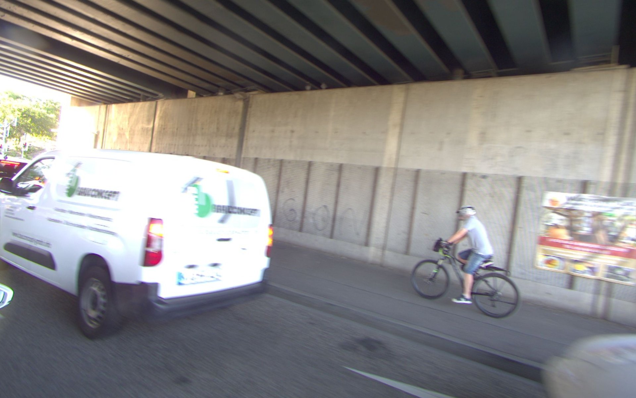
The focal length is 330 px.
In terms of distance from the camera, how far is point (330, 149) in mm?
9236

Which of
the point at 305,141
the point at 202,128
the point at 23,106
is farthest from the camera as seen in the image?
the point at 23,106

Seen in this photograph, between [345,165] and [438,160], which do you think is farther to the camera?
[345,165]

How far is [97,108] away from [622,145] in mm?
20393

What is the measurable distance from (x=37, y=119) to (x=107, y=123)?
5604cm

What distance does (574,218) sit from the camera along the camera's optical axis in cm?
622

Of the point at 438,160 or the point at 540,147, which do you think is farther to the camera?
the point at 438,160

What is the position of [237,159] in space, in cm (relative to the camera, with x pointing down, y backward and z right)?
(-157, -1110, -278)

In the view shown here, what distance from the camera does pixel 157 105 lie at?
14013 mm

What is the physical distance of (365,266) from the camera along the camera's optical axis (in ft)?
26.6

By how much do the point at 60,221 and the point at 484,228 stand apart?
5.75 m

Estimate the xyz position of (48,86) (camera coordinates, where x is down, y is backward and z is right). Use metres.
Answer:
(-5.78, -16.17, -13.39)

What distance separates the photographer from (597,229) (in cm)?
603

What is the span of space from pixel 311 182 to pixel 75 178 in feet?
20.9

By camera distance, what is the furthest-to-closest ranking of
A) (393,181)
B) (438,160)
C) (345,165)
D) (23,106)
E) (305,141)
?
(23,106)
(305,141)
(345,165)
(393,181)
(438,160)

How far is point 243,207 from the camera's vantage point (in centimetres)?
371

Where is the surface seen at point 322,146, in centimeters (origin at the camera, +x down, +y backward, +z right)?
(-169, -938, 8)

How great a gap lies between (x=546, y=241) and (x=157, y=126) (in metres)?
14.1

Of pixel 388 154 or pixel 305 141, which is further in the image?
pixel 305 141

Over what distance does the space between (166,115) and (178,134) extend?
1208 millimetres

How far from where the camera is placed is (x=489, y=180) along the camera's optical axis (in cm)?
706

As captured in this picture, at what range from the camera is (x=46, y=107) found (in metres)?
69.8

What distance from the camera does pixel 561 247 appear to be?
20.7ft
